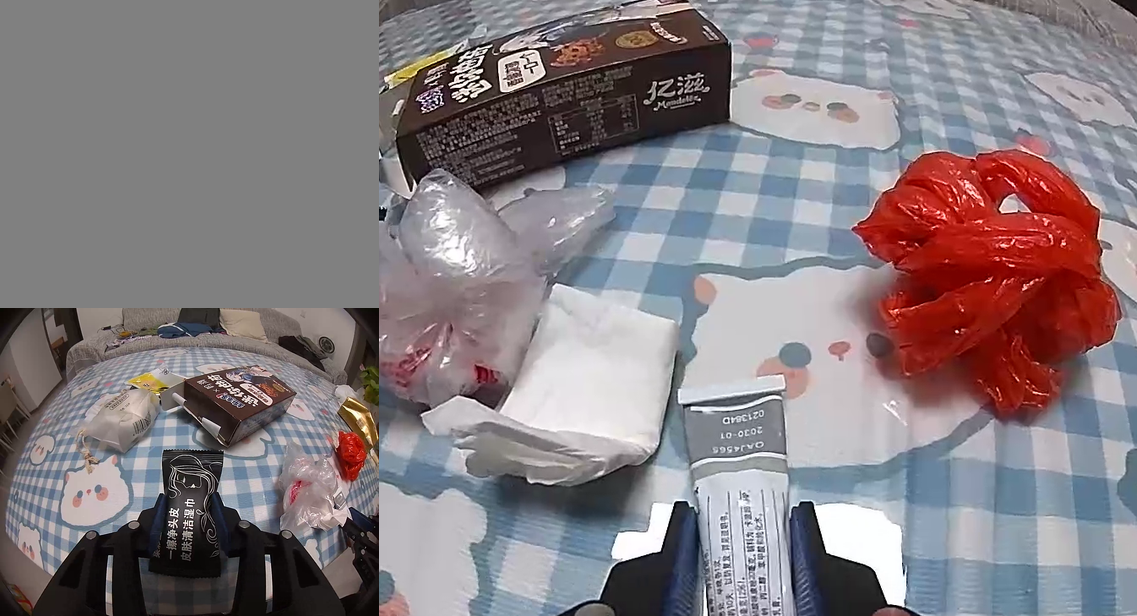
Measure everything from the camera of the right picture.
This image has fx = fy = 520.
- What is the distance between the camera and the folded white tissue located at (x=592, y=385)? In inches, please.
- Its depth is about 5.2 inches.
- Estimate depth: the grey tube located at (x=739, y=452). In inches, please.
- Estimated at 5.0 inches.
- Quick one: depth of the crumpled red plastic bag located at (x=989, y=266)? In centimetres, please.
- Depth: 12.3 centimetres.
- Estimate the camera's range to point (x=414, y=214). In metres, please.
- It's 0.117 metres away.
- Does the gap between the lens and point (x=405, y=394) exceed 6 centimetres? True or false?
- true
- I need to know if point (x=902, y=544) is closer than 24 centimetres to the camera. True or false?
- true
